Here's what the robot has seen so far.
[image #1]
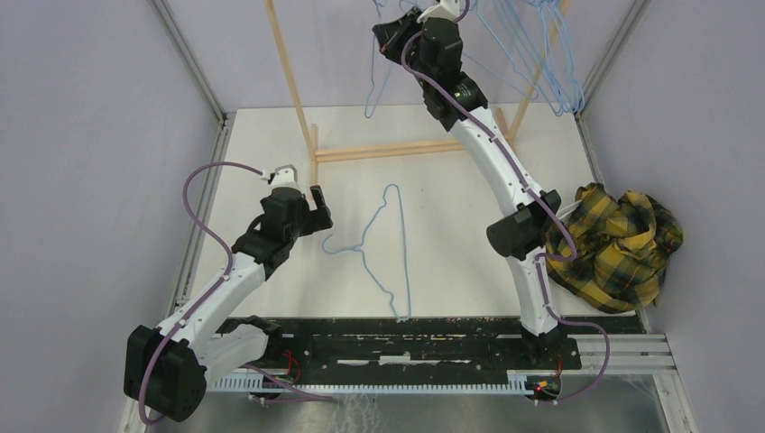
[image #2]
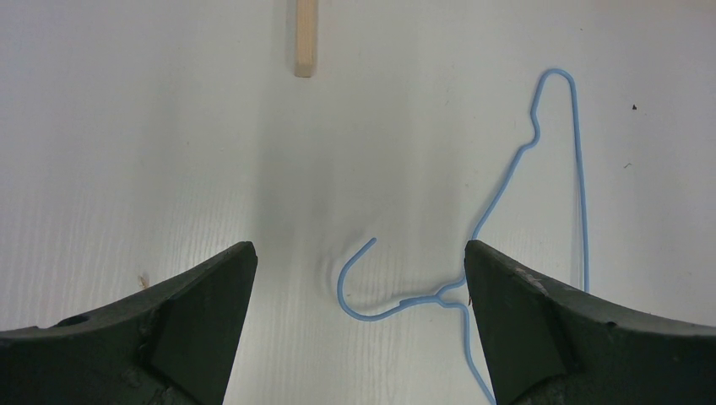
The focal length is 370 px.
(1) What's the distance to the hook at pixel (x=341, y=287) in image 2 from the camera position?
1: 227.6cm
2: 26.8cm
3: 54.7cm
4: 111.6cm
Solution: 2
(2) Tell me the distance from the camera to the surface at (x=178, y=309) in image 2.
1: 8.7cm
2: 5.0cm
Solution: 1
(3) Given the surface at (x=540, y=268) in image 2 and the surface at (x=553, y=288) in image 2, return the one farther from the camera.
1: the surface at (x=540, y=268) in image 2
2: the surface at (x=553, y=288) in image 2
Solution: 1
